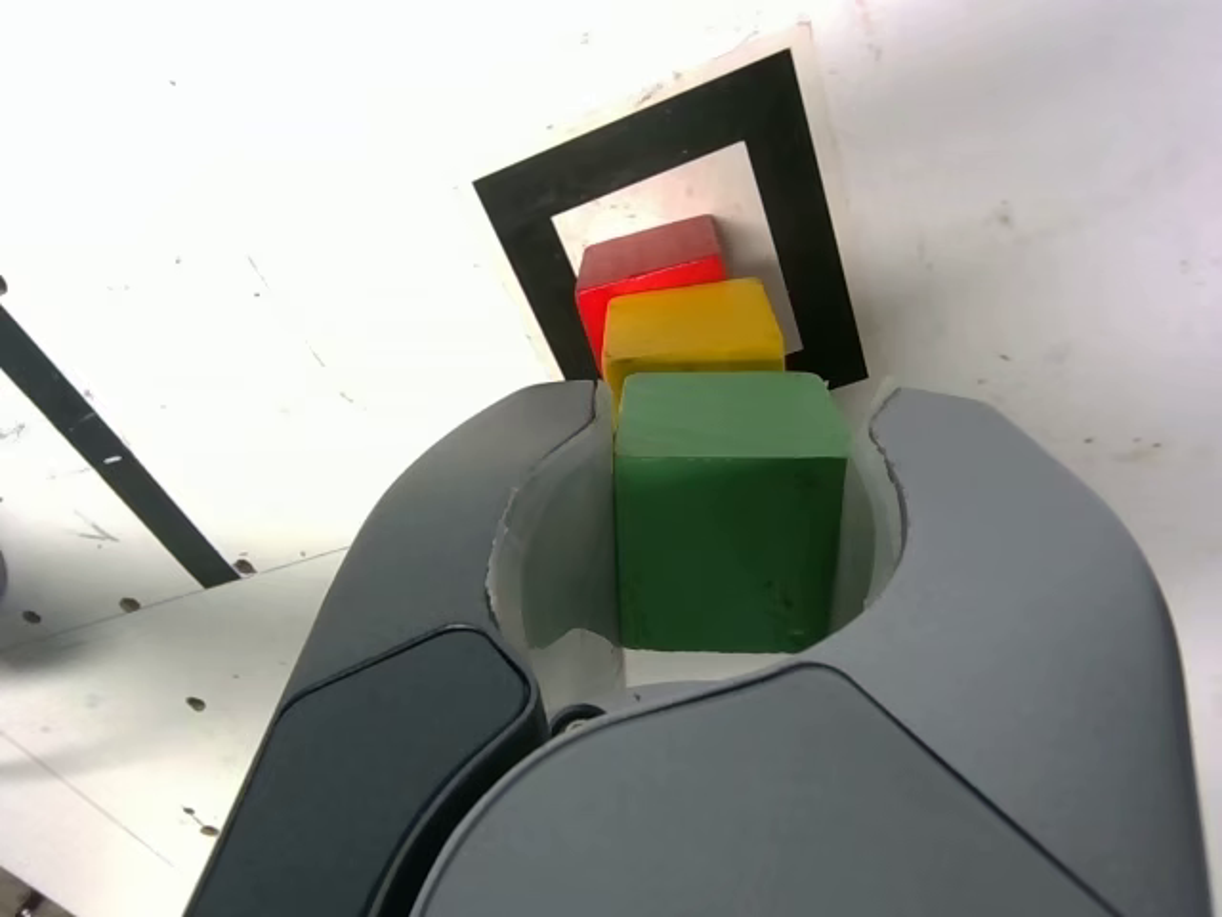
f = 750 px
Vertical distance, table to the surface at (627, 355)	8 cm.
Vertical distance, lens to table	23 cm.
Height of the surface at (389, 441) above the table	0 cm.
